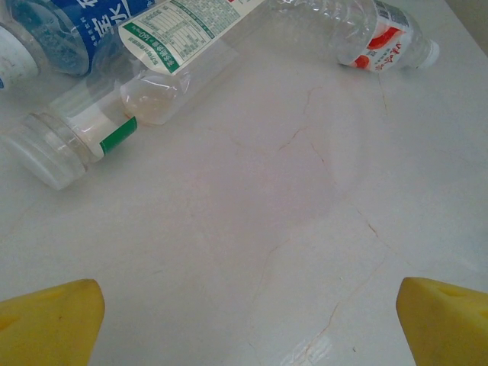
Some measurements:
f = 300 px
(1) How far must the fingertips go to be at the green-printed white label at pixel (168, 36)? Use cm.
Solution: Approx. 16.0 cm
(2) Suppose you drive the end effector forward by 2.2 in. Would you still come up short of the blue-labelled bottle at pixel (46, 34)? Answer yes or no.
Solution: Yes
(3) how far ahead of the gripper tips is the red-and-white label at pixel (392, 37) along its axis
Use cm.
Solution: Approx. 26.4 cm
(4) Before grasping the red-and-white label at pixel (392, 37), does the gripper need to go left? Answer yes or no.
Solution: No
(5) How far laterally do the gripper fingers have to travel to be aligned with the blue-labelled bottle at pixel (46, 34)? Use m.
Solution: Left 0.119 m
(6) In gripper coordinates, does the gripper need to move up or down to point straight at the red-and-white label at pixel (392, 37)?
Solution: Up
